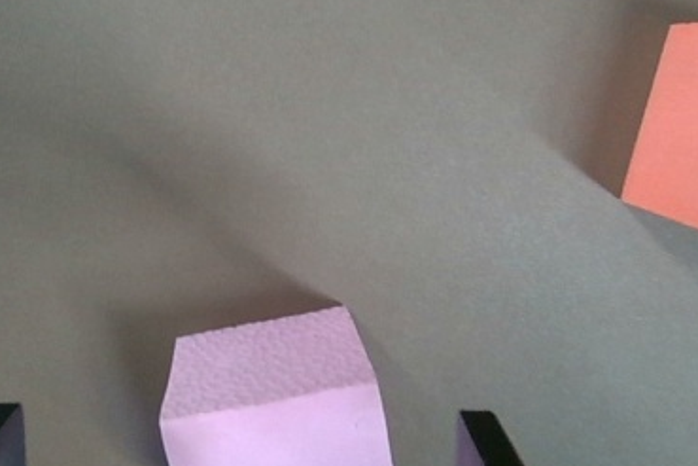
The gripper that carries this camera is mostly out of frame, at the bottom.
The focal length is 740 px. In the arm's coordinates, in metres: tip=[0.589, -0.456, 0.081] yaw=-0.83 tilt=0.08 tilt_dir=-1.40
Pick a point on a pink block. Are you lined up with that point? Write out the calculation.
Pink block: at (284, 457)
Going straight down, the gripper lands at: (240, 362)
Offset right in the image ≈ 0.011 m
Offset up in the image ≈ -0.019 m
Image right, in the arm's axes = (cos(yaw), sin(yaw)) = (cos(-0.83), sin(-0.83)) = (0.675, -0.738)
Image up, in the arm's axes = (-sin(yaw), cos(yaw)) = (0.738, 0.675)
Move = offset right * image right + offset up * image up = 0.011 * (0.675, -0.738) + (-0.019) * (0.738, 0.675) = (-0.007, -0.021) m
Goal = tip + move = (0.589, -0.456) + (-0.007, -0.021) = (0.582, -0.477) m
Length of the move = sqrt((-0.007)^2 + (-0.021)^2) = 0.022 m
Lined up (within 0.02 m)? 0.022 >= 0.02, so no
